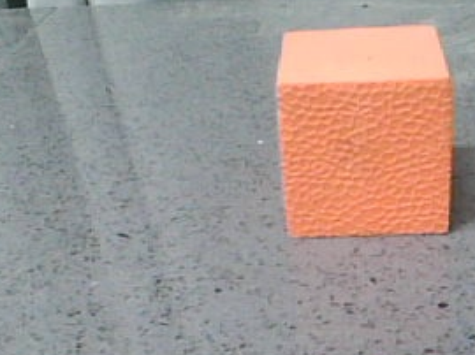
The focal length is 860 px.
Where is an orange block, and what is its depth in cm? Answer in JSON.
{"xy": [366, 94], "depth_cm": 29.4}
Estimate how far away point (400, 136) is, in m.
0.303
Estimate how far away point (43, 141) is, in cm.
43.6
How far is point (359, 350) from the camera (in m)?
0.265
